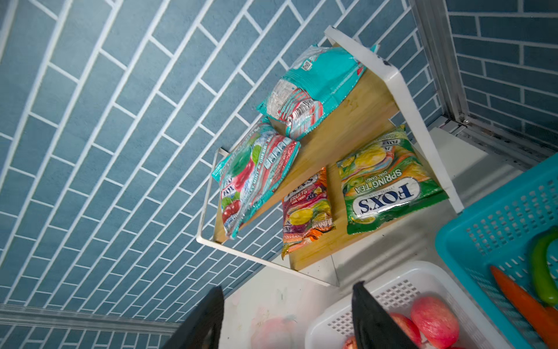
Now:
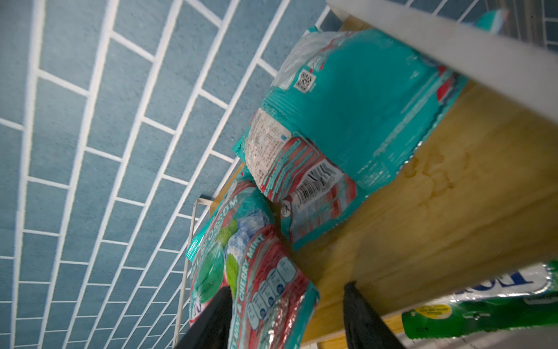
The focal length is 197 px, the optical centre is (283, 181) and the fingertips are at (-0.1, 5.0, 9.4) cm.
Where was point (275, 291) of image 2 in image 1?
[281, 149]
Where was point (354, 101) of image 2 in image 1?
[327, 74]
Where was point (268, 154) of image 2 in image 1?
[284, 96]
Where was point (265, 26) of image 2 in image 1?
[287, 39]
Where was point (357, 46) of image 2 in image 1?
[332, 52]
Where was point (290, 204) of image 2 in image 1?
[292, 118]
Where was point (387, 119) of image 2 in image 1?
[338, 80]
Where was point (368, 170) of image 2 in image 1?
[328, 100]
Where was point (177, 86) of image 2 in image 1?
[226, 63]
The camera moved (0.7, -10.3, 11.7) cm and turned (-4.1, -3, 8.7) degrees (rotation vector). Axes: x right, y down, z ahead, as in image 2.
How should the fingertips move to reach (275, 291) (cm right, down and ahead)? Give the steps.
Match in image 1: (281, 149)
Lens distortion: small
With the camera's turn undone = (281, 149) rotated by (4.1, 3, -8.7) degrees = (285, 134)
Parallax in y = 134 − 291 = -157 px
Pixels from centre = 134 − 181 = -47 px
Depth = (focal length × move down − pixels from centre × move ahead) / parallax = (197 × (-10.3) − (-47) × 11.7) / (-157) = (-2029.1 − (-549.9)) / (-157) = -1479.2 / (-157) = 9.4 cm
Right of the camera ≈ -0.4 cm
Down from the camera ≈ 4.9 cm
From the fingertips = (right, down, depth) − fingertips = (-0.4, 4.9, 9.4) − (-0.1, 5.0, 9.4) = (-0.3, -0.1, 0.0) cm
Between the fingers? yes
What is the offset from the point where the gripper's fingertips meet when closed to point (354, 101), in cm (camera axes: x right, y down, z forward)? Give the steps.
Match in image 1: (327, 74)
Lens distortion: small, but non-square pixels can throw off triangulation
Depth by eye ≈ 10.3 cm
Right of the camera ≈ 3.8 cm
Down from the camera ≈ -3.9 cm
From the fingertips = (right, down, depth) − fingertips = (3.8, -3.9, 10.3) − (-0.1, 5.0, 9.4) = (3.9, -8.9, 0.9) cm
Between the fingers? no
